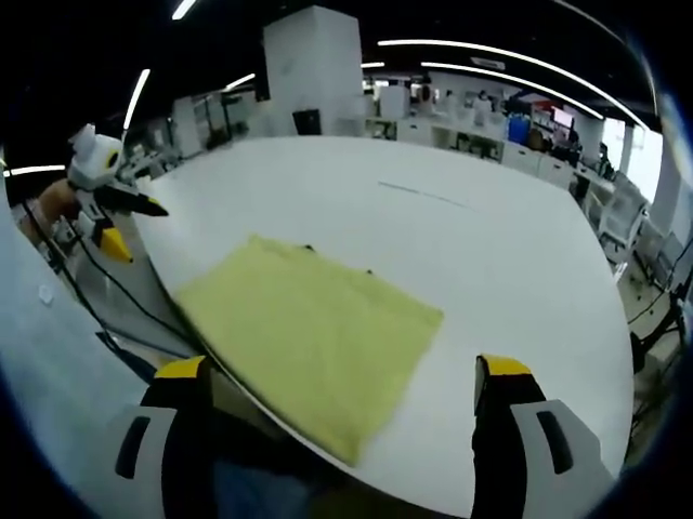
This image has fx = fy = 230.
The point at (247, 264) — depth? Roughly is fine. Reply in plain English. Looks like 38 centimeters.
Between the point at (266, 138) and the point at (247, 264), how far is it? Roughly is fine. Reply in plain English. My estimate is 162 centimeters.
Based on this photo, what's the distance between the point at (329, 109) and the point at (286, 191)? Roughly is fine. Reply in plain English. About 260 centimeters apart.
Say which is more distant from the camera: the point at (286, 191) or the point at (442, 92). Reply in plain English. My answer is the point at (442, 92).
